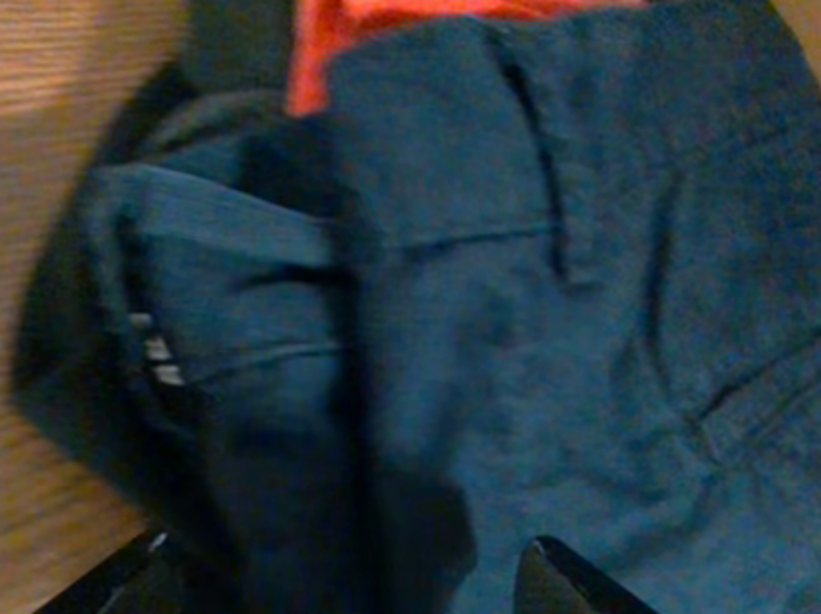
The up/down offset of the cloth near (347, 10) from the tool axis, in the gripper's frame, is 7.7 cm up.
Counting only the direction the gripper points, the cloth near (347, 10) is ahead of the jaw tips by 7.5 cm.
